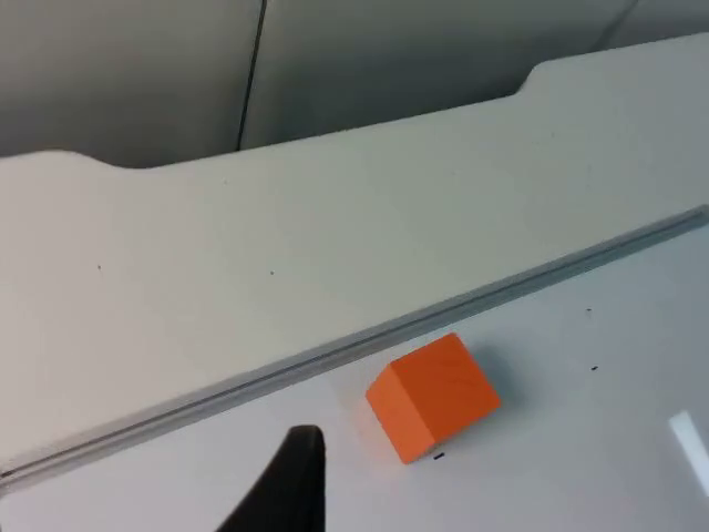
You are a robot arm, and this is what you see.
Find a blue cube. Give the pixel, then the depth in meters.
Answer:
I can't see the blue cube here.
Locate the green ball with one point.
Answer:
I can't spot any green ball.
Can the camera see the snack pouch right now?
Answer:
no
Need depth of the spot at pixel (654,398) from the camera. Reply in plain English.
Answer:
It's about 0.479 metres away.
